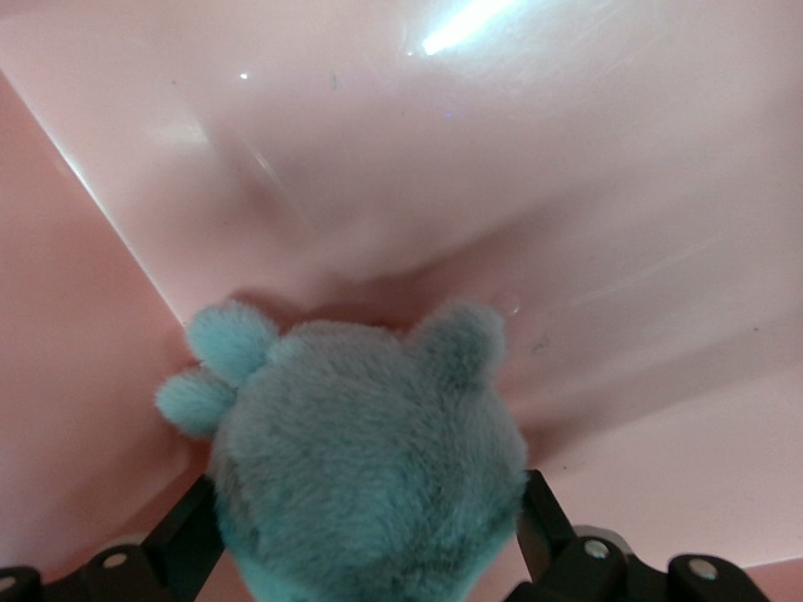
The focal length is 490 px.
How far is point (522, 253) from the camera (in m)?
0.15
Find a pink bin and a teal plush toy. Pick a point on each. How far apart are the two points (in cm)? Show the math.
Pink bin: pixel (604, 164), depth ≈ 13.4 cm
Teal plush toy: pixel (364, 458), depth ≈ 11.8 cm
Gap across the image ≈ 10.0 cm
Depth gap = 13.4 - 11.8 = 1.6 cm
Total distance = sqrt(gap across the image^2 + depth gap^2) = sqrt(10.0^2 + 1.6^2) = 10.1 cm
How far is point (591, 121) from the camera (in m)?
0.13
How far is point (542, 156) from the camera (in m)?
0.14
